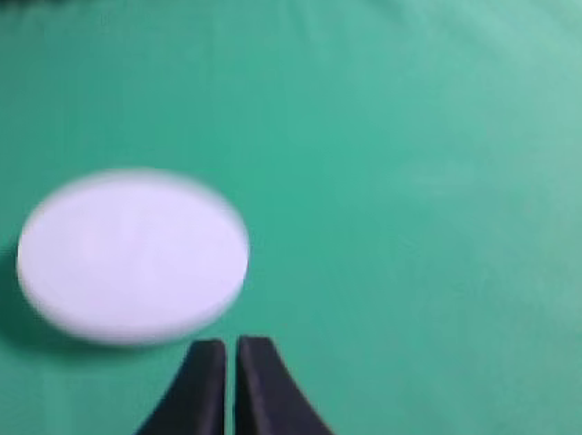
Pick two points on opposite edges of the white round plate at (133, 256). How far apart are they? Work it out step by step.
Physical size ≈ 11.7 cm
Edges: (18, 257), (248, 257)
Size in pixels = 248 - 18 = 230 px
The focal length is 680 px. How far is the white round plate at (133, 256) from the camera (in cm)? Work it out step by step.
Depth = focal length * physical size / size in pixels = 680 * 11.7 / 230 = 34.6 cm
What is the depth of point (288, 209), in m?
0.388
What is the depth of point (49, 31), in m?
0.609
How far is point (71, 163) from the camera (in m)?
0.434
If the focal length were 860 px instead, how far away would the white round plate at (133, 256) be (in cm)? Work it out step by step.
Depth = focal length * physical size / size in pixels = 860 * 11.7 / 230 = 43.7 cm
